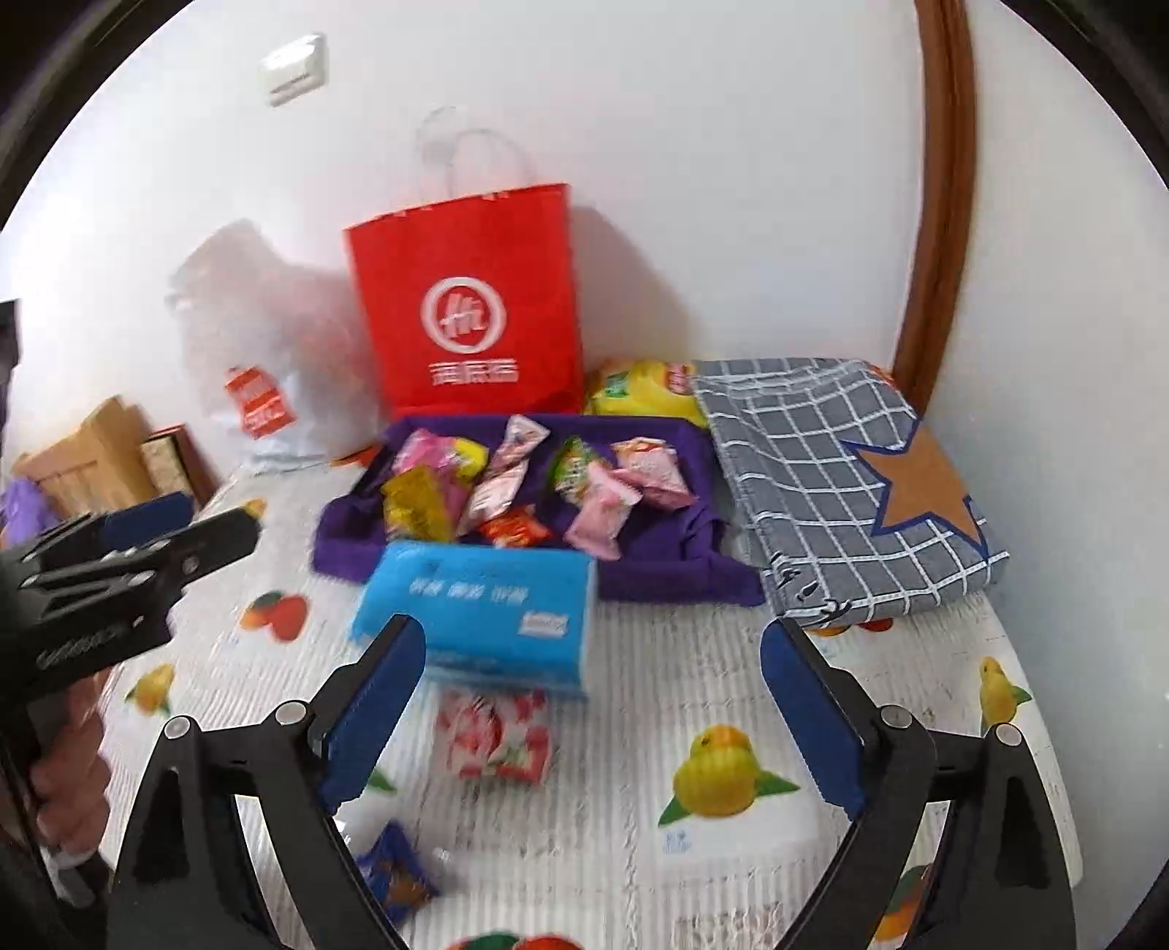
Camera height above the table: 0.27 m.
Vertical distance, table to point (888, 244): 0.24 m.
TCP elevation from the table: 0.16 m.
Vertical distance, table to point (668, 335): 0.08 m.
